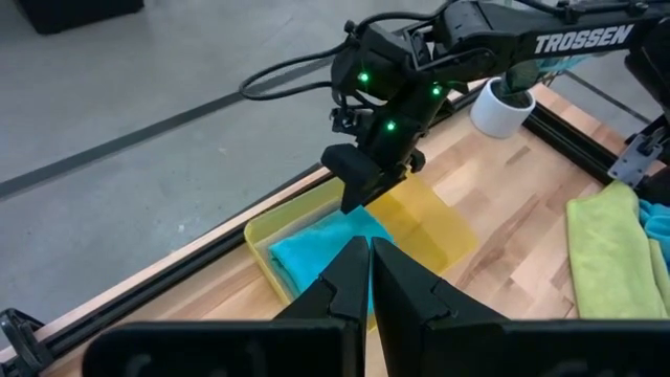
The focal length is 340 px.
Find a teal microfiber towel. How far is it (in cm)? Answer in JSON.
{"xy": [304, 252], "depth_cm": 42.9}
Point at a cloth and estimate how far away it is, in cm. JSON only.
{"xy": [622, 283], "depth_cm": 50.7}
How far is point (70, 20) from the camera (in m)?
1.919
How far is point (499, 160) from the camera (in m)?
0.635
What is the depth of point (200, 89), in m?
1.833
